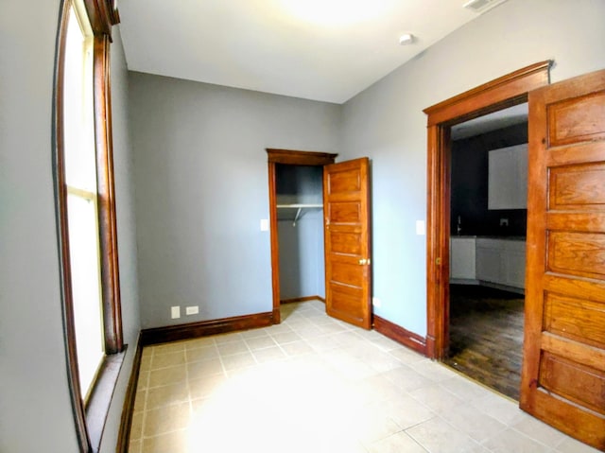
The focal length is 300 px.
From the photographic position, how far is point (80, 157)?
1478 mm

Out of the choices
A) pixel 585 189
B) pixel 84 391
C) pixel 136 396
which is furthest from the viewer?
pixel 136 396

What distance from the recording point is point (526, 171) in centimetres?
467

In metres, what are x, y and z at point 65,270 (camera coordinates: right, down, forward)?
(-0.65, 0.12, 0.82)

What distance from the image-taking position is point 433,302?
8.82ft

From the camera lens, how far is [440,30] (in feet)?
7.89

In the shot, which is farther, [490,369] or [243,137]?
[243,137]

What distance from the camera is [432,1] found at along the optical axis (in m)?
2.06

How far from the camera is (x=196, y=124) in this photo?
10.8ft

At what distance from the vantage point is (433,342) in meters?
2.69

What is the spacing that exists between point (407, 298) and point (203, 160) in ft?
8.66

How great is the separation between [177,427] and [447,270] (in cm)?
242

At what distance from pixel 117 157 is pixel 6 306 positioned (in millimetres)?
1809

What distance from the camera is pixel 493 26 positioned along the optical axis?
214cm

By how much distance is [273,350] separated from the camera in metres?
2.97

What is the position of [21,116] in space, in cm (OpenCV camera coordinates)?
(-60, -23, 63)

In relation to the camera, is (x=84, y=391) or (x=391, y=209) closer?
(x=84, y=391)

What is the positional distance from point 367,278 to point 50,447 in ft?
10.0

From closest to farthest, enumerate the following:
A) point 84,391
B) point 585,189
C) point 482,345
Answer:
point 84,391, point 585,189, point 482,345

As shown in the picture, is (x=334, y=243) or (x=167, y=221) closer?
(x=167, y=221)

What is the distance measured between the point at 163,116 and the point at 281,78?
1322mm

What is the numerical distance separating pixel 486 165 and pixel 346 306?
3.90 m

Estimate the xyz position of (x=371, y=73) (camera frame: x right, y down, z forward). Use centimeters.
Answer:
(73, -161, 313)
